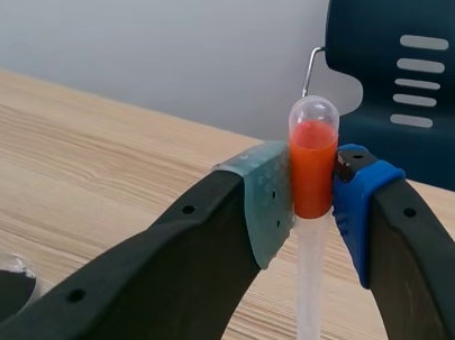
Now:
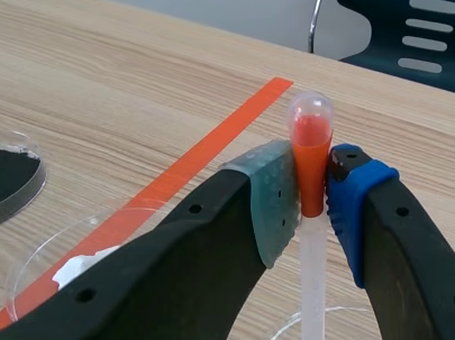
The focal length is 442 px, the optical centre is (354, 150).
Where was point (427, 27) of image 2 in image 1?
[416, 85]
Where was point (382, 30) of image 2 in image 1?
[373, 90]
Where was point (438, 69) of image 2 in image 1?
[429, 123]
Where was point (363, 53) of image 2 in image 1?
[356, 111]
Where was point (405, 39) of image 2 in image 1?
[395, 97]
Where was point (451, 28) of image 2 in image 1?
[438, 86]
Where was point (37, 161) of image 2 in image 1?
[34, 279]
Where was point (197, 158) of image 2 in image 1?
hidden
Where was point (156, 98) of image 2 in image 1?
[144, 205]
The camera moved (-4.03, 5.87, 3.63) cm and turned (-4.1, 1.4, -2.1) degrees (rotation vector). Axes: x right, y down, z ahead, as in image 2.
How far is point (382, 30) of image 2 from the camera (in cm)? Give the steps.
In image 1: (373, 90)
Lens distortion: small
Corrected for the turn = (373, 90) rotated by (4.1, -1.4, 2.1) degrees = (365, 58)
Parallax in y = 58 - 30 = 28 px
Pixels from centre = 58 - 150 = -92 px
Depth = (focal length × move down - pixels from centre × move ahead) / parallax = (442 × 5.87 - (-92) × 3.63) / 28 = (2594.54 - (-333.96)) / 28 = 2928.5 / 28 = 104.6 cm
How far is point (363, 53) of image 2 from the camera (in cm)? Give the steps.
In image 1: (356, 111)
Lens distortion: small
Corrected for the turn = (356, 111) rotated by (4.1, -1.4, 2.1) degrees = (347, 79)
Parallax in y = 79 - 53 = 26 px
Pixels from centre = 79 - 150 = -71 px
Depth = (focal length × move down - pixels from centre × move ahead) / parallax = (442 × 5.87 - (-71) × 3.63) / 26 = (2594.54 - (-257.73)) / 26 = 2852.27 / 26 = 109.7 cm
